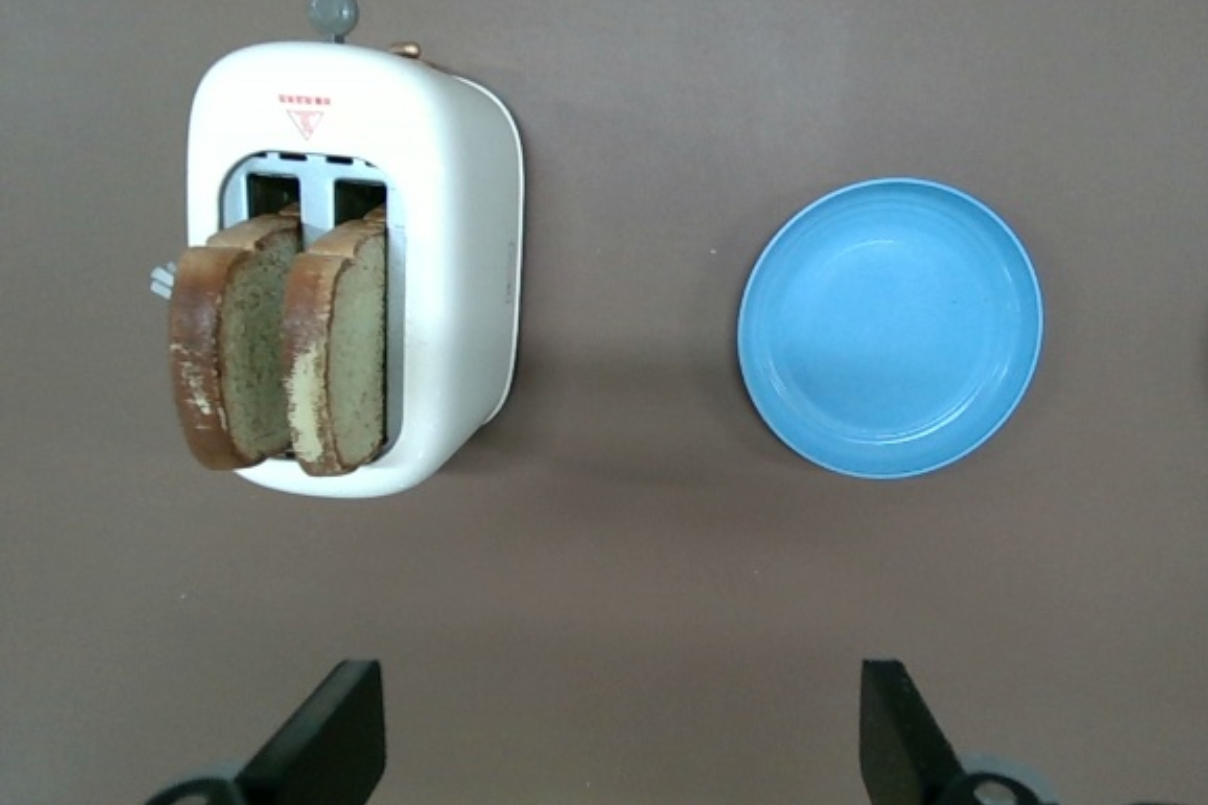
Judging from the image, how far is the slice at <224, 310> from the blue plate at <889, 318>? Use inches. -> The actual distance between the slice at <224, 310> and the blue plate at <889, 318> is close to 15.5 inches.
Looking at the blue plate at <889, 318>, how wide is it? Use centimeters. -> The true width of the blue plate at <889, 318> is 19.8 centimeters.
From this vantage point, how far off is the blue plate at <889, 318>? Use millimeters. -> The range from the camera to the blue plate at <889, 318> is 545 millimeters.
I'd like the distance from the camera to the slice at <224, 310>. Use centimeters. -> The range from the camera to the slice at <224, 310> is 32.4 centimeters.
